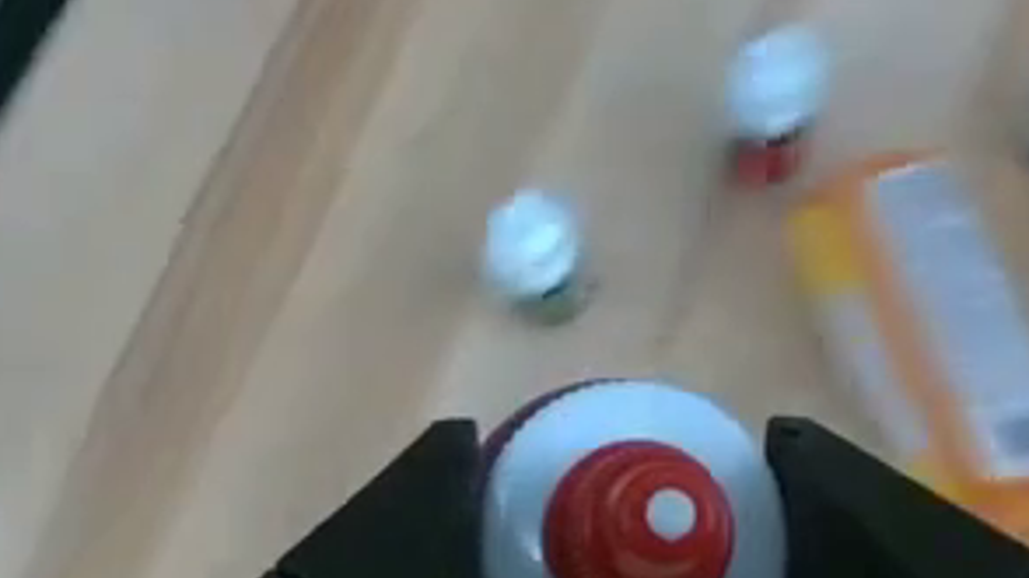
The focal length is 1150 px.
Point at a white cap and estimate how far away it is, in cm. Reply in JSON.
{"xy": [778, 68], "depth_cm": 23.4}
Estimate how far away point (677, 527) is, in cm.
9.0
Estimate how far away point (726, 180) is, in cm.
26.6
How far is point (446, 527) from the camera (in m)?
0.082
